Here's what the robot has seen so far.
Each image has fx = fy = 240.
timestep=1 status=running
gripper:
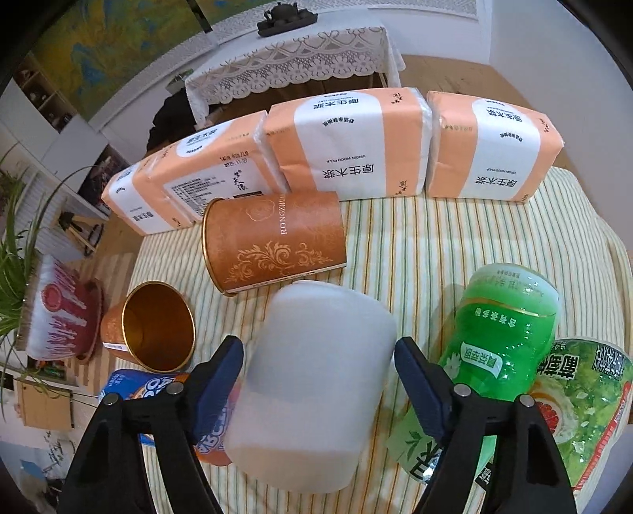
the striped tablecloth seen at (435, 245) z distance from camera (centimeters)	17.3
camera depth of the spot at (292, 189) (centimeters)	19.1
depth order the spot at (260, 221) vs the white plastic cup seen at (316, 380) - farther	spot at (260, 221)
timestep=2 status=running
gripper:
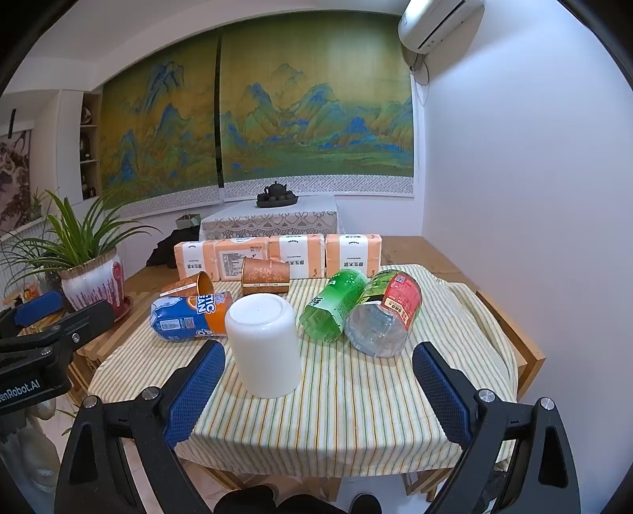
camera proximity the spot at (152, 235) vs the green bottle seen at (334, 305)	green bottle seen at (334, 305)
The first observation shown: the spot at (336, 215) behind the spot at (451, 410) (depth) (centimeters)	8.0
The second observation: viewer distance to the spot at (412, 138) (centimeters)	156.0
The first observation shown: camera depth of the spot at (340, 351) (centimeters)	9.5
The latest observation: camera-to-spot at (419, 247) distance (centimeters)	164.7
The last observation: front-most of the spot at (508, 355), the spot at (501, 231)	spot at (508, 355)
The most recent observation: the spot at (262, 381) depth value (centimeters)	23.0
